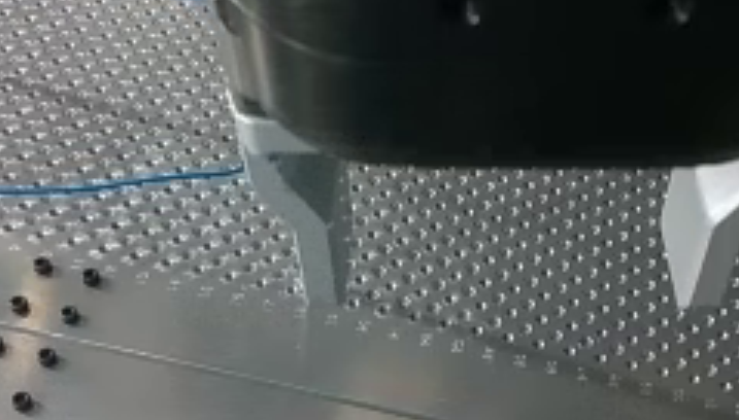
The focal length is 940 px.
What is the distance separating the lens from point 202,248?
0.615 m

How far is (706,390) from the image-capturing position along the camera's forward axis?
1.882 feet

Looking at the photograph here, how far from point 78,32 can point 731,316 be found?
1.730ft

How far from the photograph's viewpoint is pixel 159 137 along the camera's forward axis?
67.9 cm

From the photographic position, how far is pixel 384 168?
0.680 m

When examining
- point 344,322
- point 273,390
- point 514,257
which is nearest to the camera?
point 273,390

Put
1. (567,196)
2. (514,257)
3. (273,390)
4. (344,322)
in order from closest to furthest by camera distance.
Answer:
(273,390)
(344,322)
(514,257)
(567,196)

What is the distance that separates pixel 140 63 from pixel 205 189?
0.141 m

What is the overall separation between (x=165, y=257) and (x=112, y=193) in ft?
0.223

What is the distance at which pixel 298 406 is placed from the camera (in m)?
0.543

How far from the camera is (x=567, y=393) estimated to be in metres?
0.563

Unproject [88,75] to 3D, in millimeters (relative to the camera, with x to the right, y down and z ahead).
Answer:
(-207, -99, 715)

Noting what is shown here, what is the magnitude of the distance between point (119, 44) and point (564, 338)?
0.407 meters

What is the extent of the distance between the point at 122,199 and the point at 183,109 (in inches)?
3.78

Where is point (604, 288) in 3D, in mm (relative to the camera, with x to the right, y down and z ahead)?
(158, 53, 622)

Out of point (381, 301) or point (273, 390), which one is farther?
point (381, 301)

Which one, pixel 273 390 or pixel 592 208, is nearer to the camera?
pixel 273 390

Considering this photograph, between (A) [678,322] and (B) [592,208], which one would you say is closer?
(A) [678,322]

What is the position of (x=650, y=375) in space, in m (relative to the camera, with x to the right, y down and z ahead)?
(0.176, 0.104, 0.578)

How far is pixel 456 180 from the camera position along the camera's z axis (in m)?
0.678

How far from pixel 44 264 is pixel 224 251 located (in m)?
0.107

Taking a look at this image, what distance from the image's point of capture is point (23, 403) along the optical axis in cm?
53.0

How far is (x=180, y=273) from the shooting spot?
60.0 centimetres
